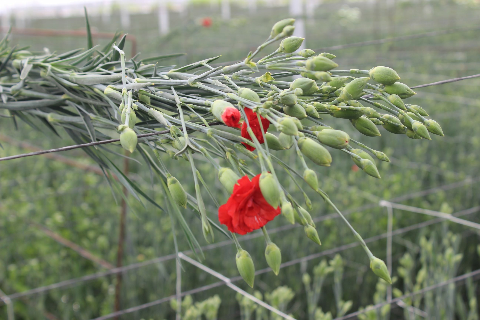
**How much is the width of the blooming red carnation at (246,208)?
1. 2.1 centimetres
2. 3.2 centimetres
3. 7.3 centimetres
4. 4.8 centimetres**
4

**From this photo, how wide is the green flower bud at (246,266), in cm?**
1.3 centimetres

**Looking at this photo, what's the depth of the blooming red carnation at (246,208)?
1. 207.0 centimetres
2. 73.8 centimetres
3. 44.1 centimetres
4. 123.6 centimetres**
3

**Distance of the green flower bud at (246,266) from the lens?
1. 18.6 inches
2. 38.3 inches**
1

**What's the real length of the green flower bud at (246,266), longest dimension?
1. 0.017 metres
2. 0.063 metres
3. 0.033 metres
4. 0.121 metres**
3

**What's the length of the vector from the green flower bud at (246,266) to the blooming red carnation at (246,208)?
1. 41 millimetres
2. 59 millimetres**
2

